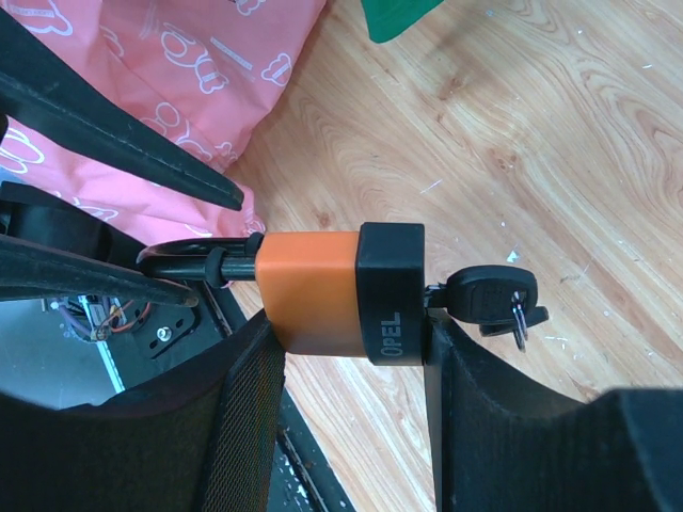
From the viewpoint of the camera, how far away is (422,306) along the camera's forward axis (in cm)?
10.9

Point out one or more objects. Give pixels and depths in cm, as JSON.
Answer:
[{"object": "black key", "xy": [487, 292], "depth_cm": 11.5}, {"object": "smooth orange-and-black padlock", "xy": [339, 292], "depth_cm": 11.1}]

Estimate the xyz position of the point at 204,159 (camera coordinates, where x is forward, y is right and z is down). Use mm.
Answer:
(422, -123, -87)

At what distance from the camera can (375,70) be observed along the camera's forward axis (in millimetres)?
447

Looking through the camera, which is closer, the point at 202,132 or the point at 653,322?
the point at 653,322

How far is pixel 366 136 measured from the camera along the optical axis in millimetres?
435

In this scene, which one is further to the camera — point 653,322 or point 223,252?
point 653,322

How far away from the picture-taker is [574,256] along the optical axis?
1.135 ft

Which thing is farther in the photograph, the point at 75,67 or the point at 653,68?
the point at 653,68

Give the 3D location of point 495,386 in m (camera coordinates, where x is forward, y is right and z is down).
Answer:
(0.078, 0.027, 0.023)

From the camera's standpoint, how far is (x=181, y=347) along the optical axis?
45.9cm

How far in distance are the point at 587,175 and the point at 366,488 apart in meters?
0.308

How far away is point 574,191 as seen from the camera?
0.356 meters

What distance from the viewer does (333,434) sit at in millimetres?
388

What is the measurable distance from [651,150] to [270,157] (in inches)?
13.39

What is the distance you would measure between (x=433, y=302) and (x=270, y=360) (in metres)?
0.045

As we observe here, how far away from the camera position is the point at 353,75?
455 millimetres

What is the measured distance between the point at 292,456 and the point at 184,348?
0.150m
